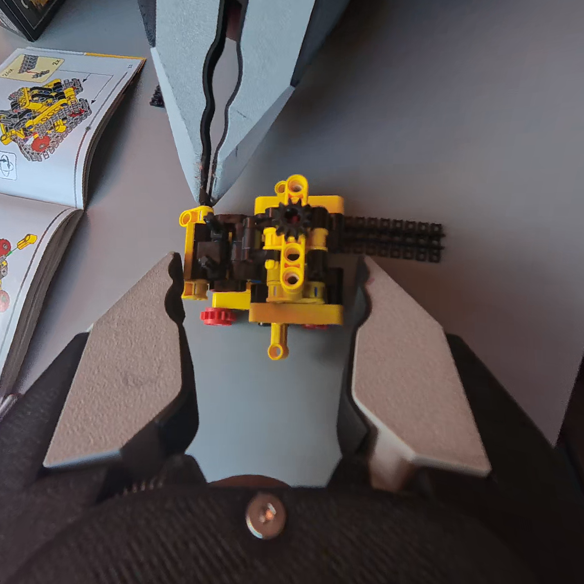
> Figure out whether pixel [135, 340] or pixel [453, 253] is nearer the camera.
pixel [135, 340]
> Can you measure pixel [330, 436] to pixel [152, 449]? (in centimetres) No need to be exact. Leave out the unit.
11
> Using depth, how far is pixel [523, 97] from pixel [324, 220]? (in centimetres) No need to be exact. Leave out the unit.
16
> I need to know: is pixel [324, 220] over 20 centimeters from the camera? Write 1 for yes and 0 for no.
0
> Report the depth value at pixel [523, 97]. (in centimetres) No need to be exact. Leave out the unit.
19
